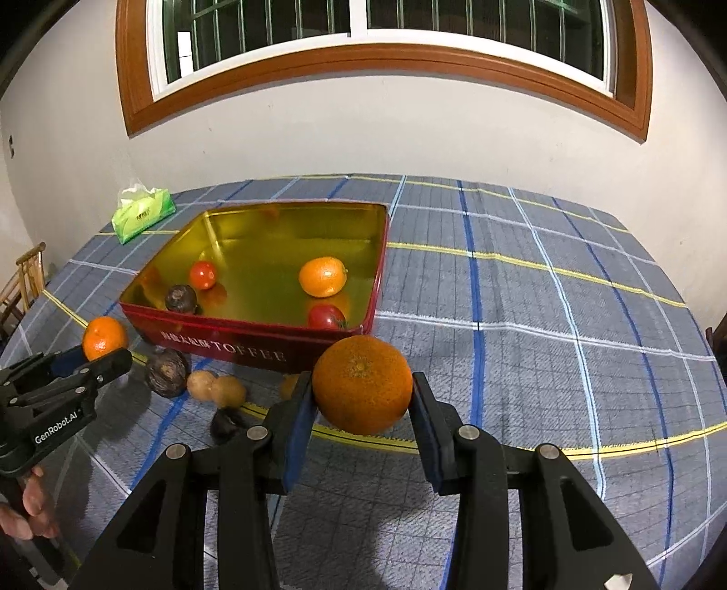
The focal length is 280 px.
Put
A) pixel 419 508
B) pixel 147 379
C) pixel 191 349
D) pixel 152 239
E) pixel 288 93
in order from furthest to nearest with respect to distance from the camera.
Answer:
pixel 288 93 → pixel 152 239 → pixel 191 349 → pixel 147 379 → pixel 419 508

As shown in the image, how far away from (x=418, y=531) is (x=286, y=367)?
0.449 ft

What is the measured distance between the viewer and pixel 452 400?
0.17 meters

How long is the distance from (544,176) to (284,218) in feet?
2.00

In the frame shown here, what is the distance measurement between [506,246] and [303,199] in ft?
1.01

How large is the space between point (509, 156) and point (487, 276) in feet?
1.48

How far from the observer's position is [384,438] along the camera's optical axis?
15.7 centimetres

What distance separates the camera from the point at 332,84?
46.8 centimetres

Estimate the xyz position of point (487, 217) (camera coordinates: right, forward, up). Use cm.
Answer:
(18.2, 36.2, 13.1)

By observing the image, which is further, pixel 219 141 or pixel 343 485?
pixel 219 141

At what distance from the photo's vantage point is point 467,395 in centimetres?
17.4

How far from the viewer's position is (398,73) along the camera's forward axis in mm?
432

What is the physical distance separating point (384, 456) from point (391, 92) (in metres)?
0.64

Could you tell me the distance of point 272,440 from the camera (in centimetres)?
7.4

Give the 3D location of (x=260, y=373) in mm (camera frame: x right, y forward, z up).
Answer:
(-75, 192, -48)

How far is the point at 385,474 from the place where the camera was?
14.0cm

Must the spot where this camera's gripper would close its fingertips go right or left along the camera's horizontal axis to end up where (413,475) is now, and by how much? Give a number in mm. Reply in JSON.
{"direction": "right", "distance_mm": 28}

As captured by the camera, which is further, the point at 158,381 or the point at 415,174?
the point at 415,174

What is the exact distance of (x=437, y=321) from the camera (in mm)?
225

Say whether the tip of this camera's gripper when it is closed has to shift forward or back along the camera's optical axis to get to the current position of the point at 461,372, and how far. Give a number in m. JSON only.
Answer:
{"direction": "forward", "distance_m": 0.058}

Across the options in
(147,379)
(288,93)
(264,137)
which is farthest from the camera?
(264,137)

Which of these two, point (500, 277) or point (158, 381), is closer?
point (158, 381)

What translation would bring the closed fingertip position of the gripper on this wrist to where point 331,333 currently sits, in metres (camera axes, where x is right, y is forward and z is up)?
(-0.019, 0.027, 0.022)

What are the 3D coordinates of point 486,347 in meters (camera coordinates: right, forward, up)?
(0.097, 0.201, -0.031)

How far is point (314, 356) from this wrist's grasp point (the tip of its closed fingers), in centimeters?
5.3

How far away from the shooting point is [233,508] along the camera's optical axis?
0.05 meters

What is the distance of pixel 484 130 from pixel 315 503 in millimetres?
682
